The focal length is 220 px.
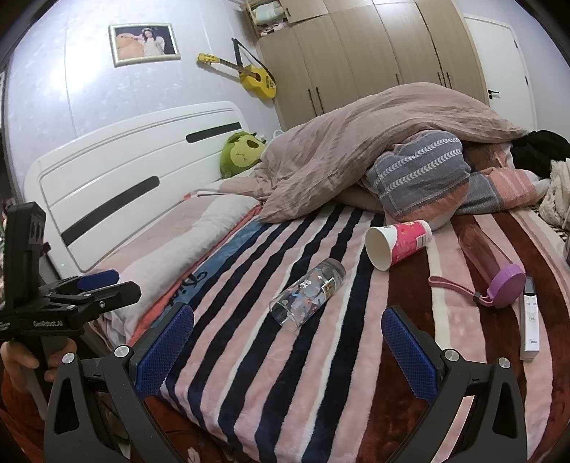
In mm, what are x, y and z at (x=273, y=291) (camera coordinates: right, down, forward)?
(-22, 117, 425)

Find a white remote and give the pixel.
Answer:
(530, 324)

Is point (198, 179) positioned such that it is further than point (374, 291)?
Yes

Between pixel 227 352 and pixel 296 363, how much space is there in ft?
0.39

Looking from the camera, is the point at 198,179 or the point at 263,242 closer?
the point at 263,242

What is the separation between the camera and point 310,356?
279mm

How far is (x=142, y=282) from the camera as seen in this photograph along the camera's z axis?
0.42 meters

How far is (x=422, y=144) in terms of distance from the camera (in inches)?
16.27

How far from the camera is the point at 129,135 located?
2.544 feet

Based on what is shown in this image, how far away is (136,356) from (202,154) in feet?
4.16

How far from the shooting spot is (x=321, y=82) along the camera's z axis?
1.77 m

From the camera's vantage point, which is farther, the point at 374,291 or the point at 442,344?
the point at 374,291

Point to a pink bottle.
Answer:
[492,262]

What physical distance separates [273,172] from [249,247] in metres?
0.41

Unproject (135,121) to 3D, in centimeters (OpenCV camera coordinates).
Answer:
(-71.6, -54.1, 79.6)

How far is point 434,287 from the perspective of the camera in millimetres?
297

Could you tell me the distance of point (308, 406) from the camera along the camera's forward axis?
0.21 metres

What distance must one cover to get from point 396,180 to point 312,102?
1876 mm

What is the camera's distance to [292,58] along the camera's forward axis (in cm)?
172.2
